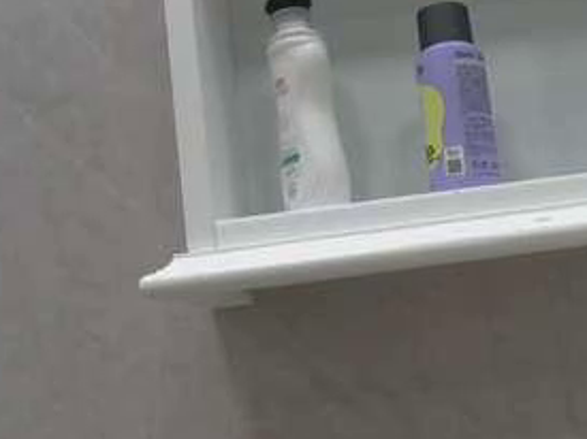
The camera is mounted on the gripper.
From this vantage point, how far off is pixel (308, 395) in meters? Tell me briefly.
Close to 0.584 meters.
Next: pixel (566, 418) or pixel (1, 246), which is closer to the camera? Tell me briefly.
Pixel (566, 418) sits closer.
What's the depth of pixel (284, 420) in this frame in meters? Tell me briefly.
Approximately 0.584 meters.
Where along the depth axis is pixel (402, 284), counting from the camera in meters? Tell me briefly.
I'd estimate 0.583 meters.
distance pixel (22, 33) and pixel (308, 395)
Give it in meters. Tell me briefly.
Straight line: 0.344 meters.
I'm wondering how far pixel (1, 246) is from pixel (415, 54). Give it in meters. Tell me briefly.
The distance is about 0.329 meters.
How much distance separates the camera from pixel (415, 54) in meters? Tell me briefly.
Somewhere near 0.606 meters.
